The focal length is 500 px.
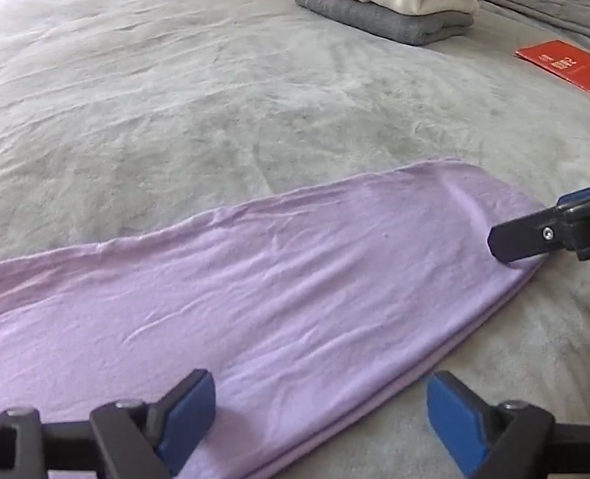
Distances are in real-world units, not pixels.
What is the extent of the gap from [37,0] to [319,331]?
75.0 cm

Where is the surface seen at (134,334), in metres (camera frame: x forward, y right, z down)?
(0.179, -0.060, 0.035)

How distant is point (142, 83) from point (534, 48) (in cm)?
49.1

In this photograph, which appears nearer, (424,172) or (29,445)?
(29,445)

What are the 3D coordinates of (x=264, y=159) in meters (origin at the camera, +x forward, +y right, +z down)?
(0.291, -0.018, -0.047)

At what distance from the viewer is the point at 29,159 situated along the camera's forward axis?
0.920ft

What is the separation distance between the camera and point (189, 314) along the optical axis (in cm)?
19.0

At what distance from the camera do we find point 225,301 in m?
0.20

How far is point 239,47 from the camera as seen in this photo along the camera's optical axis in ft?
1.53

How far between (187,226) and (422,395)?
128 millimetres

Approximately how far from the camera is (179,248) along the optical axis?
220 millimetres

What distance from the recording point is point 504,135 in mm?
358

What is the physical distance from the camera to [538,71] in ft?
1.67

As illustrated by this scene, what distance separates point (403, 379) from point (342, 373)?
0.074 ft

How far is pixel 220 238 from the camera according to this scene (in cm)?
22.6

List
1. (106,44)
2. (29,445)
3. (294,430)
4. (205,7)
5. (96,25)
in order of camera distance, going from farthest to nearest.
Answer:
(205,7) → (96,25) → (106,44) → (294,430) → (29,445)

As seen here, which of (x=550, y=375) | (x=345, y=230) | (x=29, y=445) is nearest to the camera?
(x=29, y=445)

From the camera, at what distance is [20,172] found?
0.27 metres

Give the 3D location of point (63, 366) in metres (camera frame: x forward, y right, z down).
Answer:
(0.163, -0.084, 0.045)

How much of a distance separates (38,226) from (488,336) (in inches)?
8.63

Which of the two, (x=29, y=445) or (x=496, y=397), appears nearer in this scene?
(x=29, y=445)

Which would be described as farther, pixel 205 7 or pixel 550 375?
pixel 205 7

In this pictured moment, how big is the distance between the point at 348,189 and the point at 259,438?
0.15m
